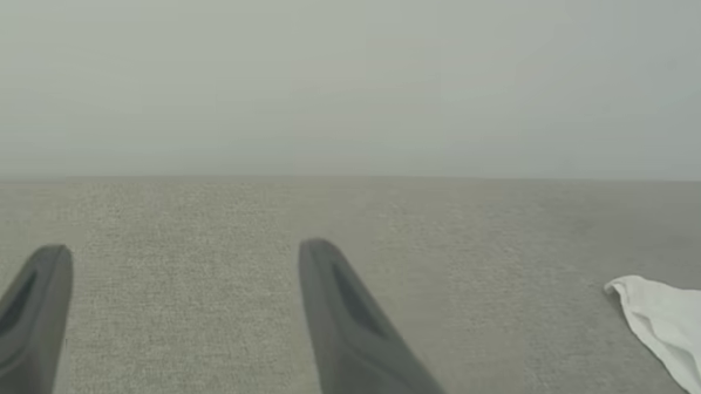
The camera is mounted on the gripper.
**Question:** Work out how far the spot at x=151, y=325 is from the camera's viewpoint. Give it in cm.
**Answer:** 25.9 centimeters

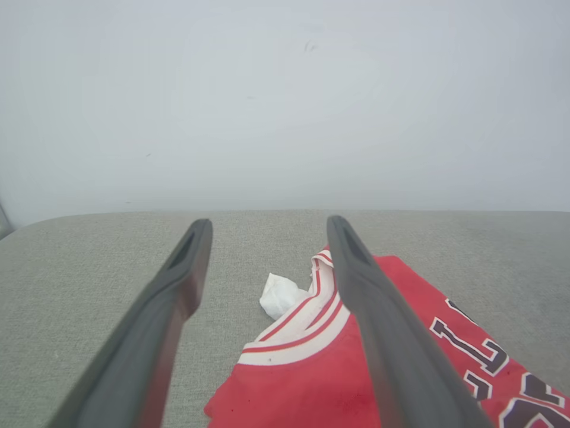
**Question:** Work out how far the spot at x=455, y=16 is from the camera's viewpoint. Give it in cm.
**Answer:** 50.8 centimeters

